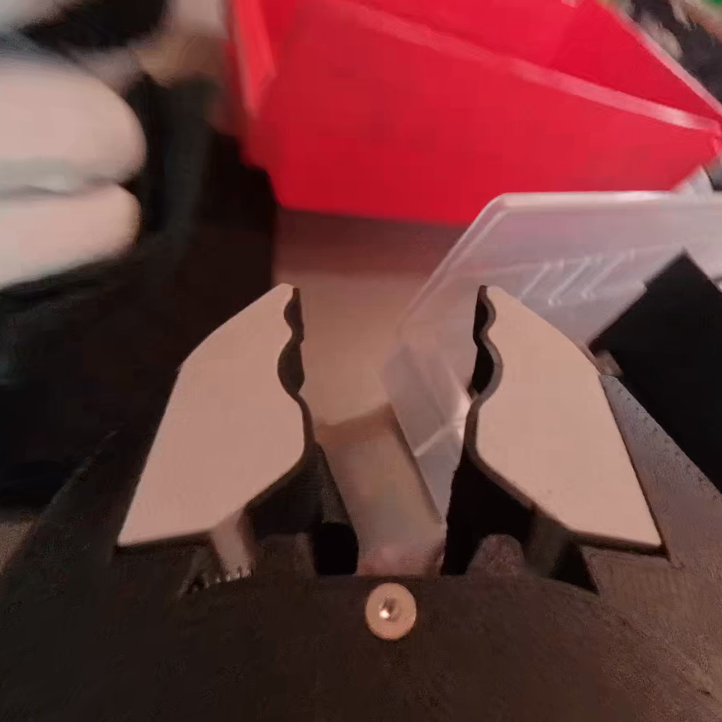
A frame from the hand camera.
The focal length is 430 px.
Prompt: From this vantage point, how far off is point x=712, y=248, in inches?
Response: I'd estimate 7.8 in.

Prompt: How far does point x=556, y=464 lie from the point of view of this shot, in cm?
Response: It's 7.2 cm away.

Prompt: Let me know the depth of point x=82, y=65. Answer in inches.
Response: Point x=82, y=65 sits about 2.9 in away.

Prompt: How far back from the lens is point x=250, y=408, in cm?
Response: The depth is 8.5 cm.

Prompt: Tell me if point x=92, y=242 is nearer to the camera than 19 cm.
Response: yep

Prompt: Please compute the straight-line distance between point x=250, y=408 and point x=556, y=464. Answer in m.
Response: 0.057 m or so.

